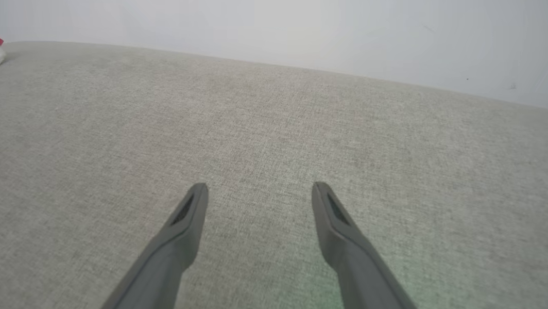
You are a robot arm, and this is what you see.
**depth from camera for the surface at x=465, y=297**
11.3 cm

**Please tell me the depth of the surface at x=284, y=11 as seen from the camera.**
40.4 cm

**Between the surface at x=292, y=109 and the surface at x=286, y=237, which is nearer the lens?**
the surface at x=286, y=237

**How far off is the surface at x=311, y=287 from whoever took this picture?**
11.1 cm

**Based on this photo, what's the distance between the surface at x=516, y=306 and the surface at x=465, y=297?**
2.2 cm

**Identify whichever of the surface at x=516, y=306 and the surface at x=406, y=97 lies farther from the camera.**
the surface at x=406, y=97

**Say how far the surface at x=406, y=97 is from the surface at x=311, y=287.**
20.0 cm

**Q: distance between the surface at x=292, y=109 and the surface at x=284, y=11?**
27.3 cm

